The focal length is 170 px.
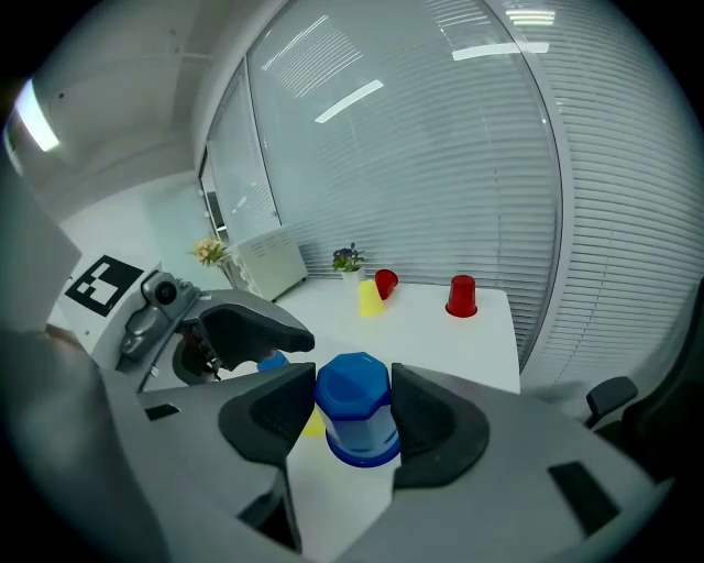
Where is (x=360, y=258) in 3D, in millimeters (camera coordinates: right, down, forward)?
(25, -83, 583)

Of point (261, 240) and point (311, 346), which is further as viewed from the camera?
point (261, 240)

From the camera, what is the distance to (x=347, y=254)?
54.4cm

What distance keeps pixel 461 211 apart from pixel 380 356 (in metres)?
0.411

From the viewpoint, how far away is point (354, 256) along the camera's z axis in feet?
1.801

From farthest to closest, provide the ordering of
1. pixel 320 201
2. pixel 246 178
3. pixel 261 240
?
pixel 246 178 → pixel 320 201 → pixel 261 240

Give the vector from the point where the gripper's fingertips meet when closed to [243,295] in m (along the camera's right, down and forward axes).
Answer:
(-0.095, -0.041, 0.031)

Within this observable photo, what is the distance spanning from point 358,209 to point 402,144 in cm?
25.1

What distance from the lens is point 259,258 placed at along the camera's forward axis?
0.571m

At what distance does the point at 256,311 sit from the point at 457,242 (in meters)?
0.492

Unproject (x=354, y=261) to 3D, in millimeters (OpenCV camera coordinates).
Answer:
(5, -73, 568)

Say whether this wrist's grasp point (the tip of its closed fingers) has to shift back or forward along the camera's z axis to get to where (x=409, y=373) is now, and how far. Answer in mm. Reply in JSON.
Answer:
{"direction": "back", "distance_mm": 26}

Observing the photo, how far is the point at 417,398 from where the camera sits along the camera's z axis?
0.065 m

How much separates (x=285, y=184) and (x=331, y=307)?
63.5cm

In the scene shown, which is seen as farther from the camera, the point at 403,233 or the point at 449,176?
the point at 403,233

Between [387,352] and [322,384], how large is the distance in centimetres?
23.6

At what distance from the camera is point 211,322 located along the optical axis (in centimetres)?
10.9

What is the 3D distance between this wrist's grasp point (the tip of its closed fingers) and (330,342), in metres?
0.272

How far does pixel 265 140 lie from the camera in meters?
0.638

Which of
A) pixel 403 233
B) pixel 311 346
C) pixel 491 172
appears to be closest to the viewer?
pixel 311 346

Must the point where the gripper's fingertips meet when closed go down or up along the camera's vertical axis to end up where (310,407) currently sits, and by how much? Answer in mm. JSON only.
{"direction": "down", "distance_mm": 25}

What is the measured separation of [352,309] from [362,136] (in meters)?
0.537

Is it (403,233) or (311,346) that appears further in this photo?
(403,233)

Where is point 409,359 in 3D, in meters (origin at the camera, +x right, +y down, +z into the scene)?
(0.100, 0.136, 0.271)

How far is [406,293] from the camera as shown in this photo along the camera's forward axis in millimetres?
478

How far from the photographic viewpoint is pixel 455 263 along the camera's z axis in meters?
0.443

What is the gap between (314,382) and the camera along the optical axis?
0.311ft
